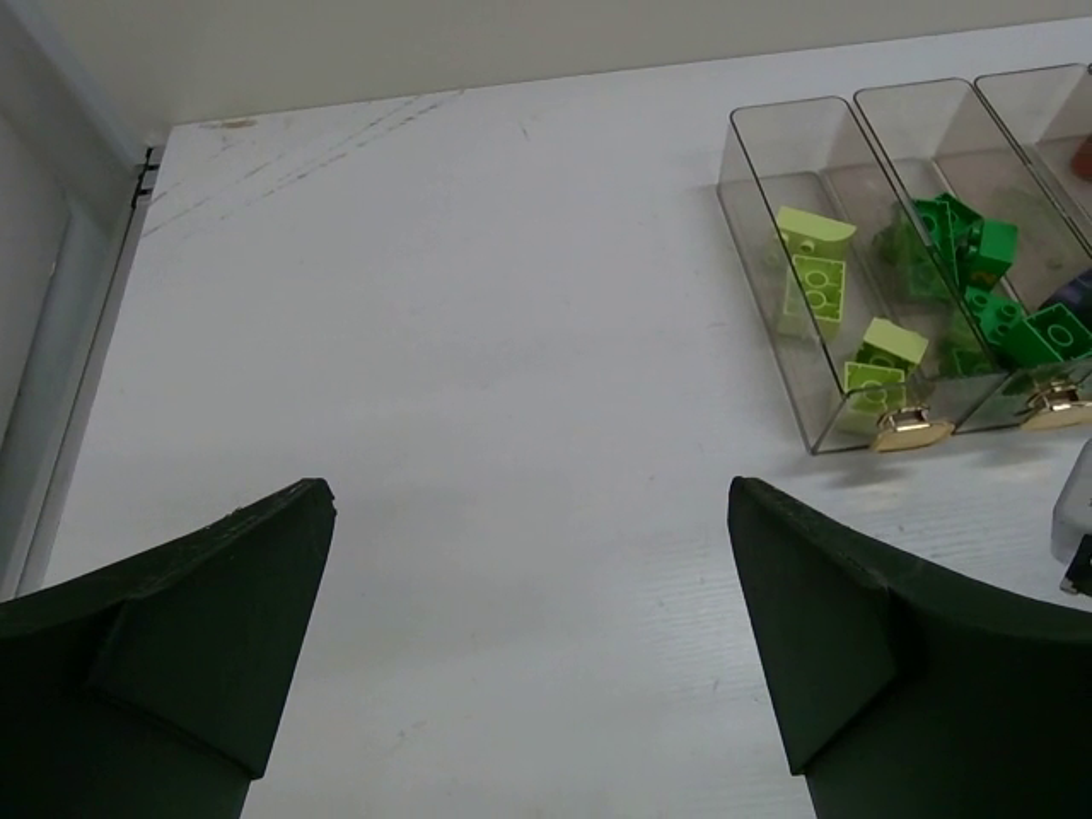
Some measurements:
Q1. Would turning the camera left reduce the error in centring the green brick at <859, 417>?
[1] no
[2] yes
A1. 1

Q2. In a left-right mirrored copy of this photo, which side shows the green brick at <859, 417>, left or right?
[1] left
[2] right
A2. 1

